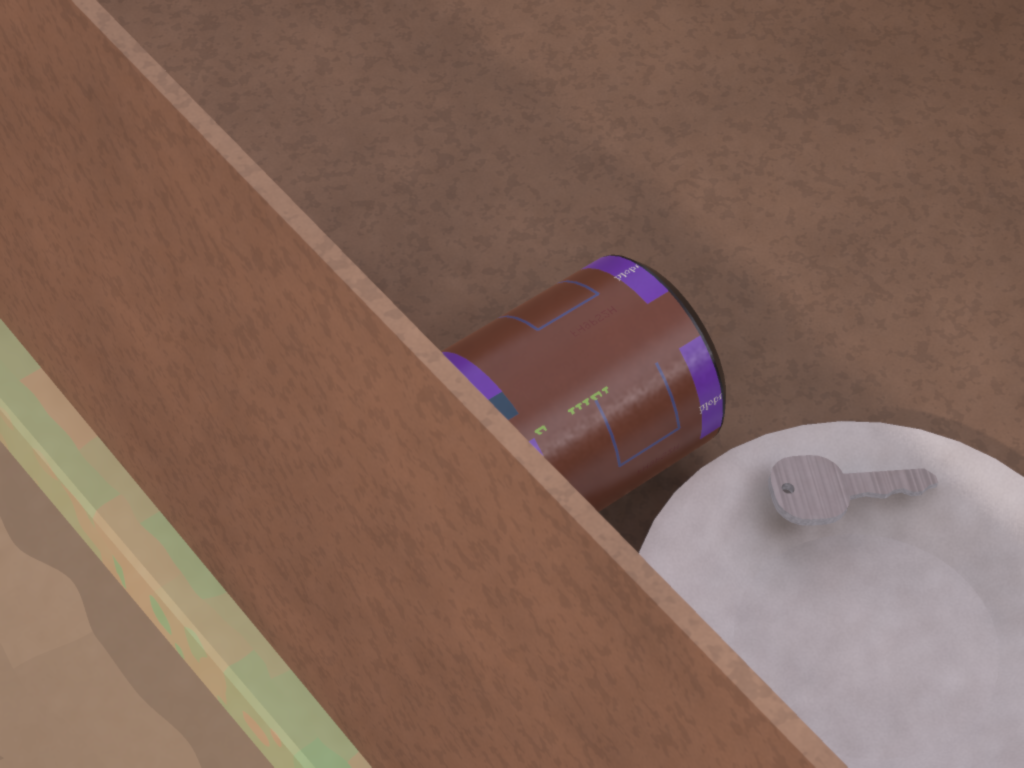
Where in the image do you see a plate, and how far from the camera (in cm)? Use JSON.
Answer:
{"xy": [866, 593], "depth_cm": 67.0}

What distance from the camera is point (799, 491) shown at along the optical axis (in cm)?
67.0

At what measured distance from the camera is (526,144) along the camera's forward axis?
79.6 centimetres

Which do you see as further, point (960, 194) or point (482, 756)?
point (960, 194)

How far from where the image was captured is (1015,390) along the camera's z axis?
724 millimetres

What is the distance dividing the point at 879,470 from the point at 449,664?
0.665 feet

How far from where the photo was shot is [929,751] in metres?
0.64

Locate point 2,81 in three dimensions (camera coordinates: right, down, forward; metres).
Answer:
(-0.138, -0.082, 0.603)

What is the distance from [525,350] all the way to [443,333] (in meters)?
0.10

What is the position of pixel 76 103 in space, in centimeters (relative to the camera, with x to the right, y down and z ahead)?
(-10.9, -7.0, 55.8)

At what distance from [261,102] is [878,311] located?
9.32 inches

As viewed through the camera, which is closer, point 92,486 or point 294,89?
point 92,486

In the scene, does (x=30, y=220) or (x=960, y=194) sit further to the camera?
(x=960, y=194)

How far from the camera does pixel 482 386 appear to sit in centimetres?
64.1

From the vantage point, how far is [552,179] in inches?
30.90

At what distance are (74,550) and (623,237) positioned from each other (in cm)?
100.0

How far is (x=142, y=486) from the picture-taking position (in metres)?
0.70

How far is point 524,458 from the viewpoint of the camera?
436 millimetres
